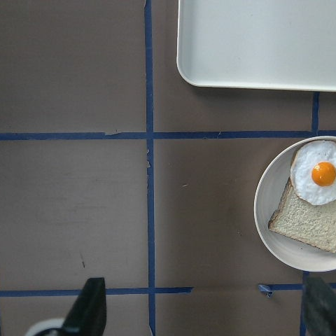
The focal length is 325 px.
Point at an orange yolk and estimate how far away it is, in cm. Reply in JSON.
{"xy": [323, 173], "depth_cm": 44.4}
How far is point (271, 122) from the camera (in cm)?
46.9
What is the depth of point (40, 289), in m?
0.494
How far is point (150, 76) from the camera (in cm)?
45.5
